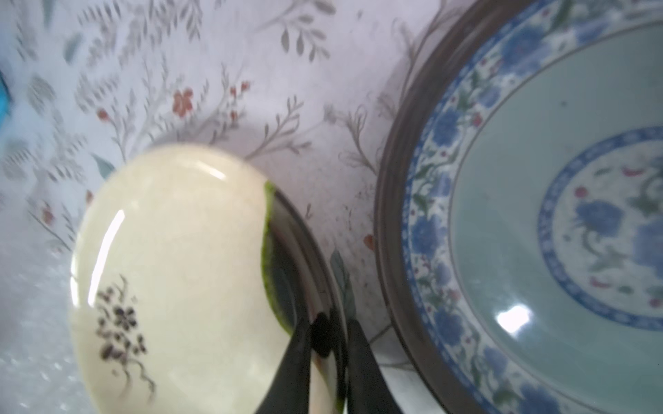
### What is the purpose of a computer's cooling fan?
A cooling fan moves air through the computer to prevent its components from overheating.

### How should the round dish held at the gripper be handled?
Grip the rim gently and steadily.

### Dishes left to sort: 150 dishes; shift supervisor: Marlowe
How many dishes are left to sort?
There are 150 dishes left to sort.

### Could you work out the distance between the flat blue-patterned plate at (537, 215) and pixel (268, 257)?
Approximately 9.8 centimetres.

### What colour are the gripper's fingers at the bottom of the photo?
The gripper's fingers are black.

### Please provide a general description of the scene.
A dark gripper is positioned at the rim of a cream-coloured dish that has a floral motif and some green along its edge. To the right is a larger round plate decorated with blue flowers and a patterned border. Both are above a pale surface printed with plants and small flowers.

